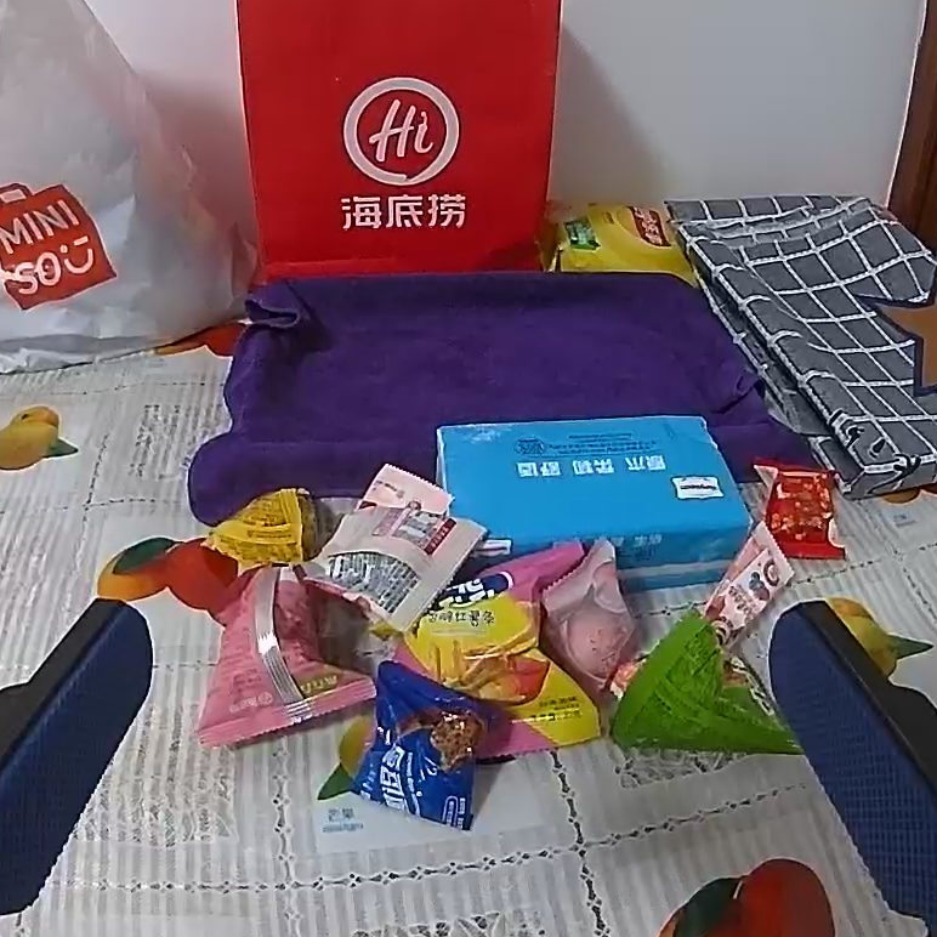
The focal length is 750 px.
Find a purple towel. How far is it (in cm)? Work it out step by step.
Pixel: (344, 380)
Edge pixels: (227, 403), (743, 359)
Span in pixels = sqrt((743 - 227)^2 + (403 - 359)^2) = 518 px
Real span: about 35.2 cm
Depth = focal length * real span / span in pixels = 750 * 35.2 / 518 = 51.0 cm
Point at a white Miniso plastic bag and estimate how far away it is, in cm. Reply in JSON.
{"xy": [34, 183], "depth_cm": 43.8}
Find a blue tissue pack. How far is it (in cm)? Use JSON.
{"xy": [647, 484], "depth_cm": 37.1}
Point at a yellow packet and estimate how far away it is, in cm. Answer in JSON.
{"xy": [277, 528], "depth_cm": 35.7}
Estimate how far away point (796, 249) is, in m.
0.633
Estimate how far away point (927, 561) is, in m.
0.398
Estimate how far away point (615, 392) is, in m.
0.523
